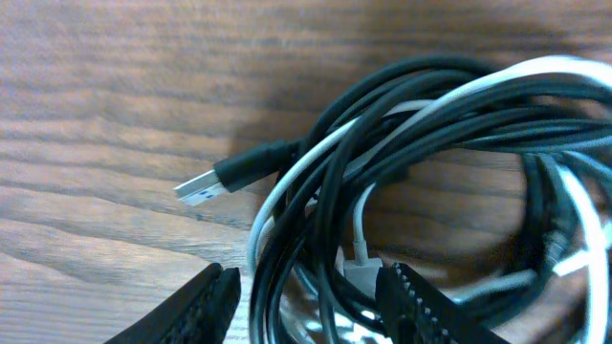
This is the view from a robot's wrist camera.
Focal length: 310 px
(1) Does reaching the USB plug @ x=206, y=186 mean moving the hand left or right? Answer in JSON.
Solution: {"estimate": "left"}
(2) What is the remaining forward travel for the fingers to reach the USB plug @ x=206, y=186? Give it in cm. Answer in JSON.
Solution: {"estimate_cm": 2.9}
